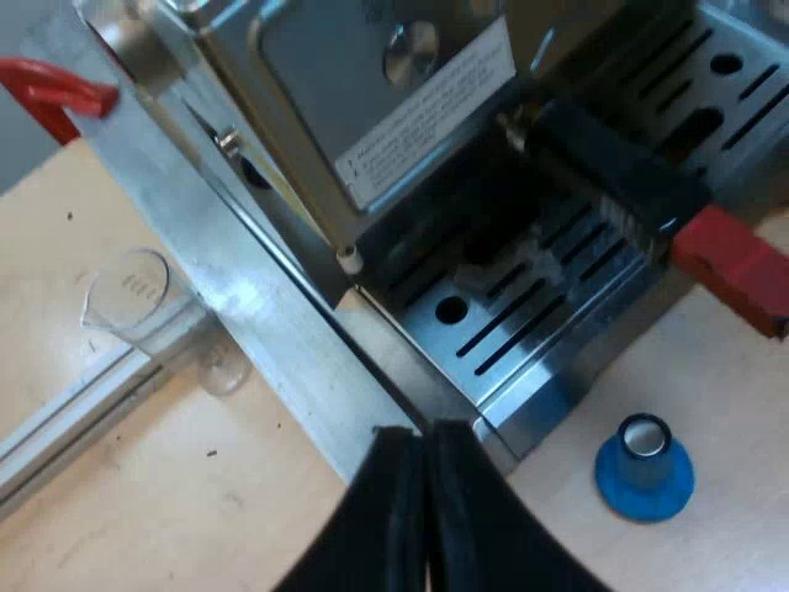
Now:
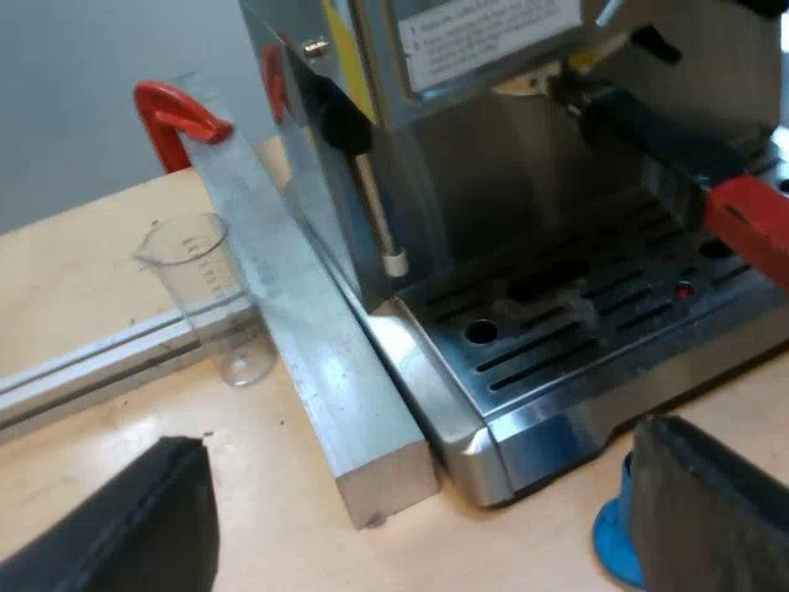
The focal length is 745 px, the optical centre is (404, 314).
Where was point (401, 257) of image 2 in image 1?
[355, 256]
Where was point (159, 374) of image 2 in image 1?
[139, 399]
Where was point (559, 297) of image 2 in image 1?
[518, 252]
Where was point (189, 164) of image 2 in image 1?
[80, 136]
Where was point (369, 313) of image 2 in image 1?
[334, 307]
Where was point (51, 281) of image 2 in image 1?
out of view
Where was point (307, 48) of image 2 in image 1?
[223, 143]
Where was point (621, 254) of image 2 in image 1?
[568, 190]
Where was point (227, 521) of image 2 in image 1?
[258, 537]
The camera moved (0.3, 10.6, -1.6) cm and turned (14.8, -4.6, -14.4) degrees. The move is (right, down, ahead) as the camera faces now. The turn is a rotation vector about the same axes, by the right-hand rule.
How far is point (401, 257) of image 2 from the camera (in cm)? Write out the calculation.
Match in image 1: (355, 256)
Lens distortion: small
Without the rotation = (355, 256) rotated by (-14.8, 4.6, 14.4) degrees = (406, 445)
Shift in y = 445 - 257 = 188 px
Pixels from centre = 445 - 314 = 131 px
Depth = (focal length * move down - pixels from centre * move ahead) / shift = (745 * 10.6 - 131 * (-1.6)) / 188 = (7897 - (-209.6)) / 188 = 8106.6 / 188 = 43.1 cm
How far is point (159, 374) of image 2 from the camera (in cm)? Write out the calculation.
Match in image 1: (139, 399)
Lens distortion: small
Without the rotation = (139, 399) rotated by (-14.8, 4.6, 14.4) degrees = (155, 532)
Shift in y = 532 - 374 = 158 px
Pixels from centre = 532 - 314 = 218 px
Depth = (focal length * move down - pixels from centre * move ahead) / shift = (745 * 10.6 - 218 * (-1.6)) / 158 = (7897 - (-348.8)) / 158 = 8245.8 / 158 = 52.2 cm
